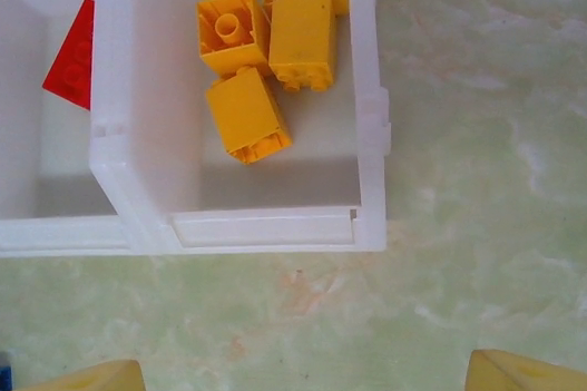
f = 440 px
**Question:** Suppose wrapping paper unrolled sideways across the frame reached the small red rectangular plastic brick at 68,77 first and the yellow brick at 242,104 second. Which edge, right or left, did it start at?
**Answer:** left

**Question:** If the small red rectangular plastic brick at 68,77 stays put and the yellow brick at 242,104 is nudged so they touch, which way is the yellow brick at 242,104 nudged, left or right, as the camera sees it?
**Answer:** left

